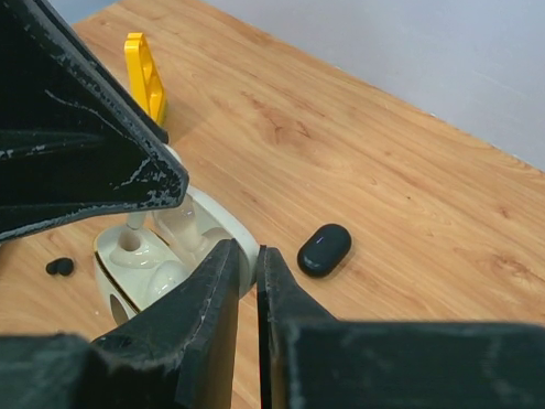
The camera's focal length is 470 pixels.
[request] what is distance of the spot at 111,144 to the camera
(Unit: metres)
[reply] 0.12 metres or so.
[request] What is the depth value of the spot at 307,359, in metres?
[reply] Close to 0.03 metres.
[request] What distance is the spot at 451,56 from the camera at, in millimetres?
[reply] I'd say 560 millimetres.
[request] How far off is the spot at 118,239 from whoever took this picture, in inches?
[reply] 6 inches or so.
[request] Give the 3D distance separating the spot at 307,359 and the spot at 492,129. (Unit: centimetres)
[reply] Just about 62 centimetres.
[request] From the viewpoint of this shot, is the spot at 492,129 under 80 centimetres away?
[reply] Yes.
